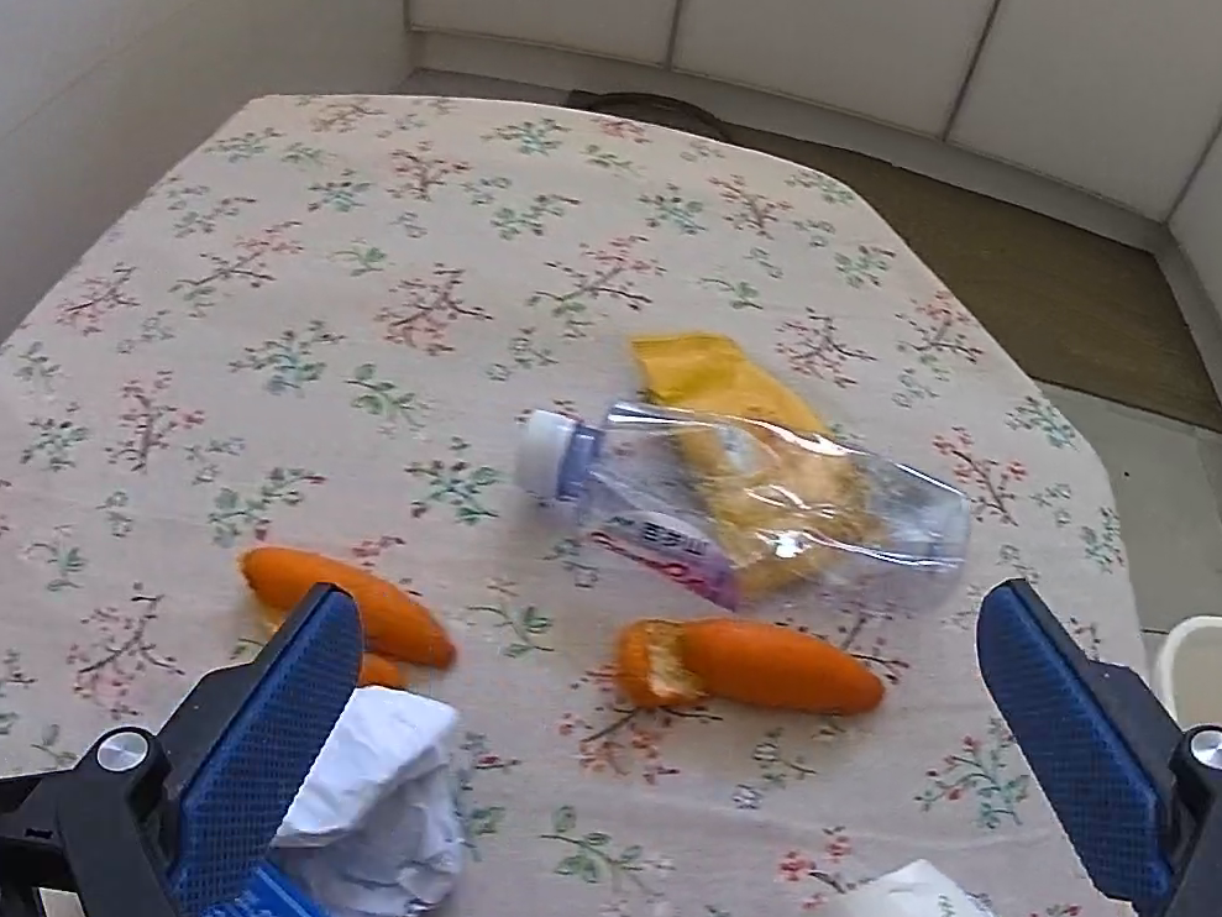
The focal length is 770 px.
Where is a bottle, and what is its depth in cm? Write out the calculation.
Pixel: (733, 508)
Edges: (517, 482), (965, 546)
Size in the image = sqrt((965 - 517)**2 + (546 - 482)**2) = 453 px
True size ~ 17.9 cm
Depth = focal length * true size / size in the image = 770 * 17.9 / 453 = 30.4 cm
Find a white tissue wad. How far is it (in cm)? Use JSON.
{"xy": [376, 770], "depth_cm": 17.3}
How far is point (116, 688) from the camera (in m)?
0.216
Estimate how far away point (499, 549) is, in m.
0.294
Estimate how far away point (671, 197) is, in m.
0.457
